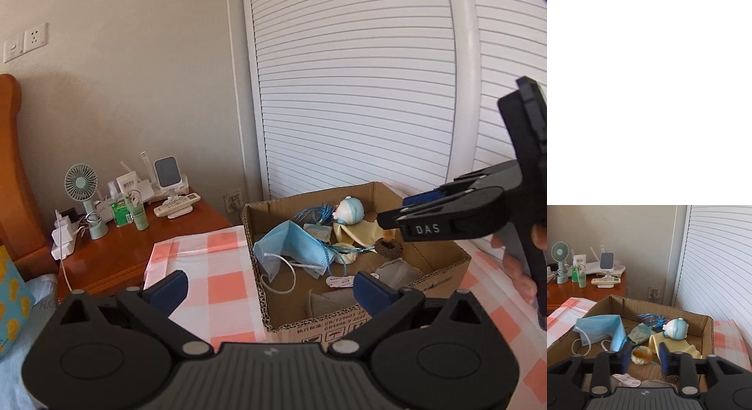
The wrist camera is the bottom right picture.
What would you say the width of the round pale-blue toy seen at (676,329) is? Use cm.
My estimate is 5 cm.

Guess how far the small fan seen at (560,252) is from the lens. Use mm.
It's about 633 mm away.

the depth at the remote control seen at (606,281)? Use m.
0.67 m, roughly.

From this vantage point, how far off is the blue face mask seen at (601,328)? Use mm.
That's 290 mm.

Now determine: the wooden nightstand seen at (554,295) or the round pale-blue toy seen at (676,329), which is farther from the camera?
the wooden nightstand

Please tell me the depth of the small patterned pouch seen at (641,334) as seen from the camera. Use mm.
Roughly 312 mm.

